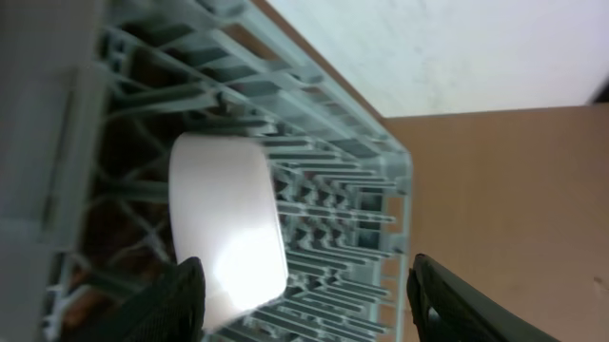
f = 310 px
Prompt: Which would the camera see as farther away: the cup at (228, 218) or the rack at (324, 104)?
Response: rack

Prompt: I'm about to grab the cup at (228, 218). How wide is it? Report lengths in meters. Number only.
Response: 0.055

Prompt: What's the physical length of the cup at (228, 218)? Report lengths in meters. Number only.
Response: 0.101

